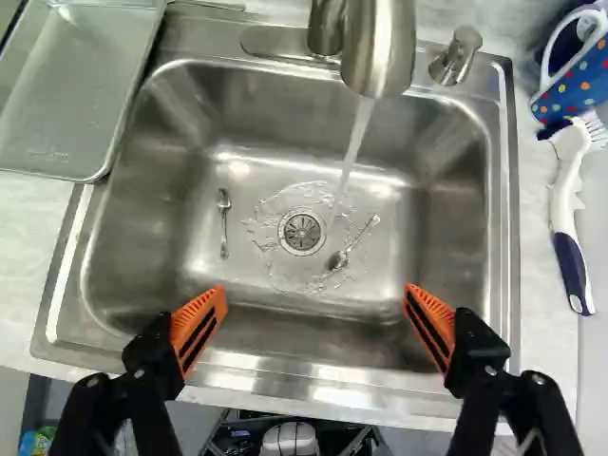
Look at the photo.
(1) Is the camera closer to the spot at 267,68 than to the sink at pixel 446,229? Yes or no?
Solution: Yes.
(2) More than 0.6 m between the camera and the spot at 398,391? Yes or no?
Solution: No.
(3) Compare the spot at 317,258 with the spot at 125,112: which one is closer to the camera?
Solution: The nearer one is the spot at 125,112.
